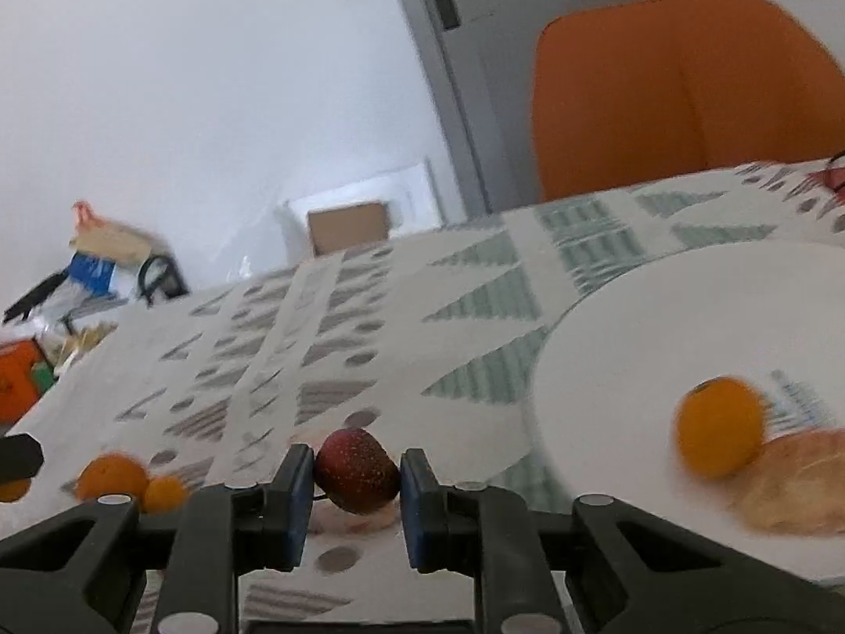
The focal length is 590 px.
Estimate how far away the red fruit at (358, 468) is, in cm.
13.3
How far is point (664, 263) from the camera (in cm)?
27.1
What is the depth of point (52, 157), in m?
1.866
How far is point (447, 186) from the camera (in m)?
1.713
